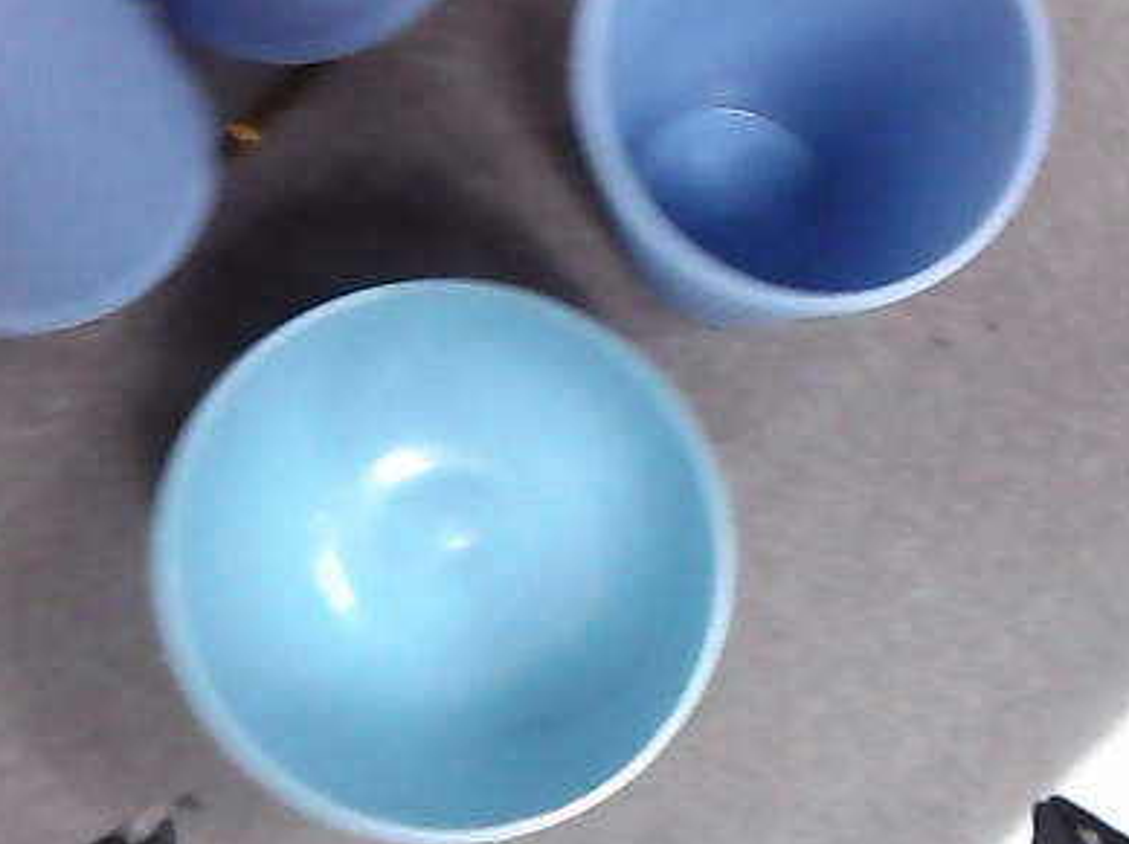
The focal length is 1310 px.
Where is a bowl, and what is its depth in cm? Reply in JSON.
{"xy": [442, 569], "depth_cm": 32.6}
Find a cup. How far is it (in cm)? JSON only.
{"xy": [814, 71], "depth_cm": 30.3}
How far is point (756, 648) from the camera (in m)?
0.340
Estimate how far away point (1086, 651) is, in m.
0.344
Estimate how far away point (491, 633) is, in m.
0.325
